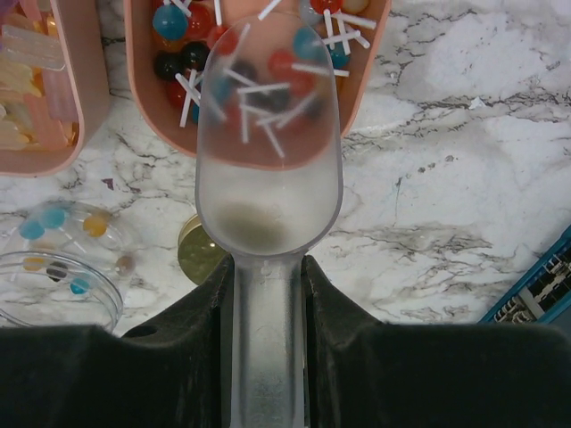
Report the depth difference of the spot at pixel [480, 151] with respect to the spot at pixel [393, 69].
About 3.5 centimeters.
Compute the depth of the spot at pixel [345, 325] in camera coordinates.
About 7.6 centimeters.
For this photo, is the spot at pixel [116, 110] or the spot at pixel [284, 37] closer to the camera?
The spot at pixel [284, 37].
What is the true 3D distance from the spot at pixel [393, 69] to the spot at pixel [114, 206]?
About 20.0 centimeters.
